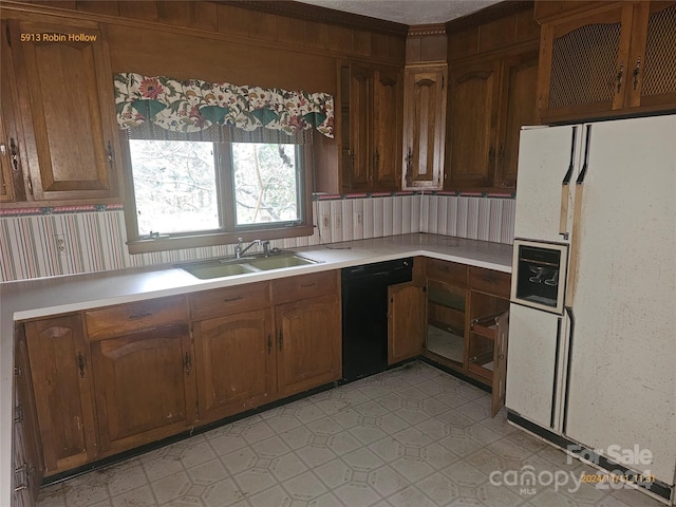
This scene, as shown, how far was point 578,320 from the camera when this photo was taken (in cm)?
212

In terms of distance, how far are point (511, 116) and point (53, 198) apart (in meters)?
2.82

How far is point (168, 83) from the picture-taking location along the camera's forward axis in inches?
96.5

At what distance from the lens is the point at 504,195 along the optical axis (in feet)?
10.5

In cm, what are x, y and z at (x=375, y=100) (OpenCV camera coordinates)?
(29, -117, 323)

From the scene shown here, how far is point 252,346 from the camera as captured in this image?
100.0 inches

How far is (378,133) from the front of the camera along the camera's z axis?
10.8 feet

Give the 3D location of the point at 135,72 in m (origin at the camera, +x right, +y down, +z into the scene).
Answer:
(-1.13, -1.01, 2.36)

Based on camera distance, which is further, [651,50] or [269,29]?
[269,29]

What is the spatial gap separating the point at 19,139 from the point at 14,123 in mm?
81

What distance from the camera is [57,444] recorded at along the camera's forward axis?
2.04 m

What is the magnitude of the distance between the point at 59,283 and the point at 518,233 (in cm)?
251

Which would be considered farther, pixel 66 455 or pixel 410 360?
pixel 410 360

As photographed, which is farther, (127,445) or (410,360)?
(410,360)

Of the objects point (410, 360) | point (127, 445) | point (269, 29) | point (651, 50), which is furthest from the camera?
point (410, 360)

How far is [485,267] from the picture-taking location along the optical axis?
2.69m

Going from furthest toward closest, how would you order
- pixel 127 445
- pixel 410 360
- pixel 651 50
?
pixel 410 360 → pixel 127 445 → pixel 651 50

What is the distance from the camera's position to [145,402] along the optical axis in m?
2.24

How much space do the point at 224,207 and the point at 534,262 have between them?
1.98 metres

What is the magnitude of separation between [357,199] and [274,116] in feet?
3.29

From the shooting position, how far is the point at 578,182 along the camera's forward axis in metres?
2.02

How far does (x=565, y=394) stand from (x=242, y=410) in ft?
5.98

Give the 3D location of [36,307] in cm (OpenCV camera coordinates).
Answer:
(-133, 24, 187)
